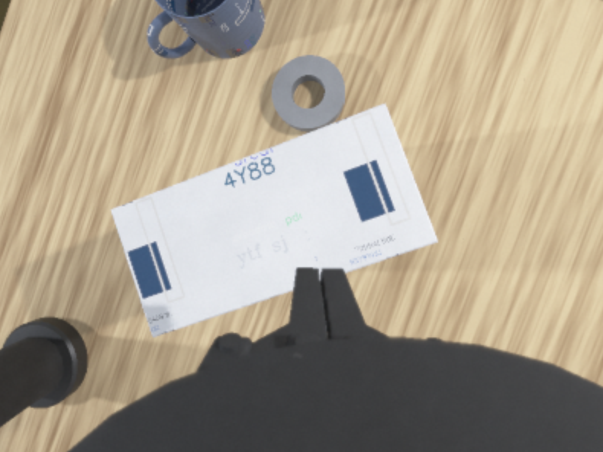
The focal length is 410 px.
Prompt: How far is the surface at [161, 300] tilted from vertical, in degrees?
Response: 90

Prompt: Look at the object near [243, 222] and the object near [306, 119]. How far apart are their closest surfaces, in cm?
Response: 4

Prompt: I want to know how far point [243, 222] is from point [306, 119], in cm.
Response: 20

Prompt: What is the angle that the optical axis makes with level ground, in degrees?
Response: 82

